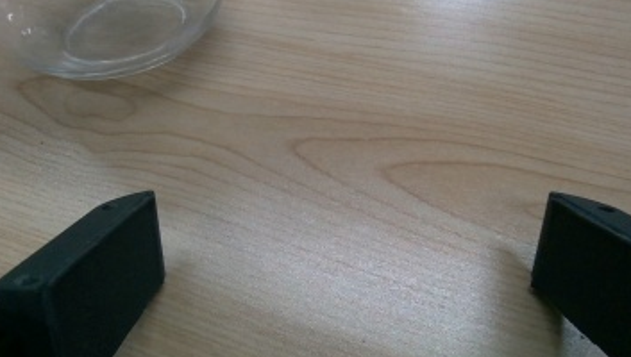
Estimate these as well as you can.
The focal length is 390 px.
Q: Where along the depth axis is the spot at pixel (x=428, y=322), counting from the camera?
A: approximately 9.2 cm
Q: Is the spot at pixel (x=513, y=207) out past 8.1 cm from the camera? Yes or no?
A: yes
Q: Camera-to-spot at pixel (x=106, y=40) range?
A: approximately 14.3 cm
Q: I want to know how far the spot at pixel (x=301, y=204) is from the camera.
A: approximately 10.8 cm
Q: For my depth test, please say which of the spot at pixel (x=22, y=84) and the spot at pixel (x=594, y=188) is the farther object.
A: the spot at pixel (x=22, y=84)
